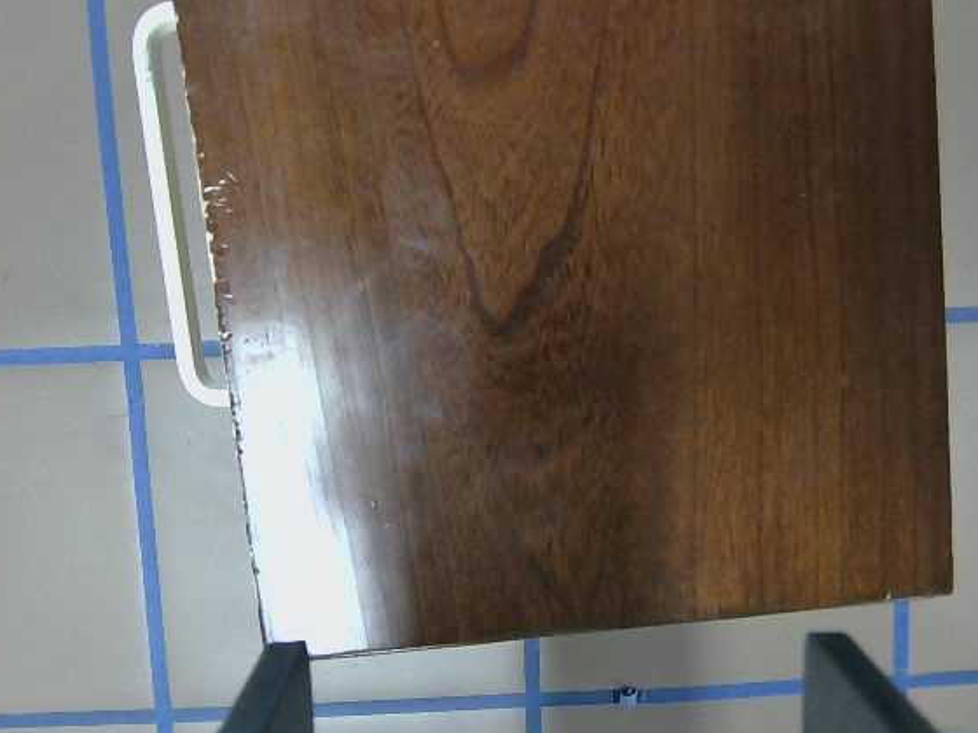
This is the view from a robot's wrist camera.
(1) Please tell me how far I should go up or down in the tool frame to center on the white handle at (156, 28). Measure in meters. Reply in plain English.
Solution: Viewed through the wrist-mounted camera, the white handle is displaced vertically from the gripper's boresight by 0.175m up.
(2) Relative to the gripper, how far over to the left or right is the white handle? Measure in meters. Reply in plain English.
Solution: Centering the tool tip on the white handle calls for a sideways translation of 0.150m to the left.
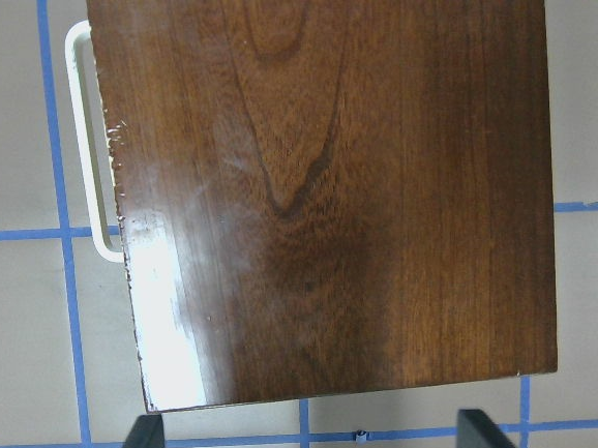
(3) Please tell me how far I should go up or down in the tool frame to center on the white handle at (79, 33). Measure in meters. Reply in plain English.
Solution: Viewed through the wrist-mounted camera, the white handle is displaced vertically from the gripper's boresight by 0.186m up.
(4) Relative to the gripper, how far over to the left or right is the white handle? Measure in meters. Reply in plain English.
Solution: Centering the tool tip on the white handle calls for a sideways translation of 0.144m to the left.
